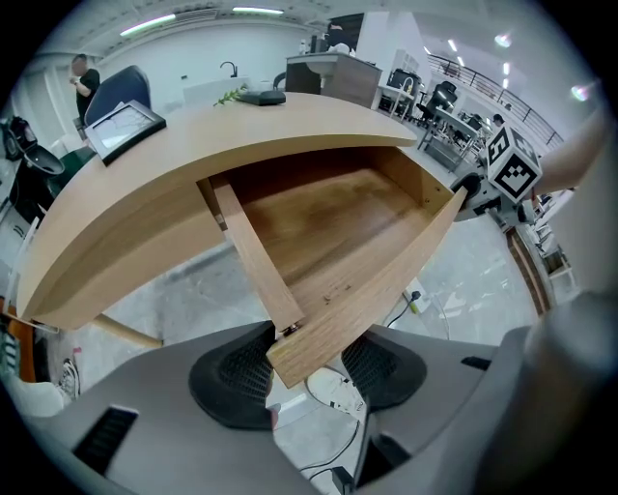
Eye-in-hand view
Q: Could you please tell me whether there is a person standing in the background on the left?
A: Yes, a person in dark clothing is standing in the background on the left.
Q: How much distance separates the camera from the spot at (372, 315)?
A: 7 centimeters.
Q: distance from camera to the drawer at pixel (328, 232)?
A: 15 centimeters.
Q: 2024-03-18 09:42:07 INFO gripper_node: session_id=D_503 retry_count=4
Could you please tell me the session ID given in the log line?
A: The session ID in the log line is D_503.
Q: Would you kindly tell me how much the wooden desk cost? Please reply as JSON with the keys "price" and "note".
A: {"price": null, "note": "I'm sorry, but the price of the desk can't be told from the photo."}
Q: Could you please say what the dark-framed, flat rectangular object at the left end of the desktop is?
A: It looks like a picture frame with a dark border.
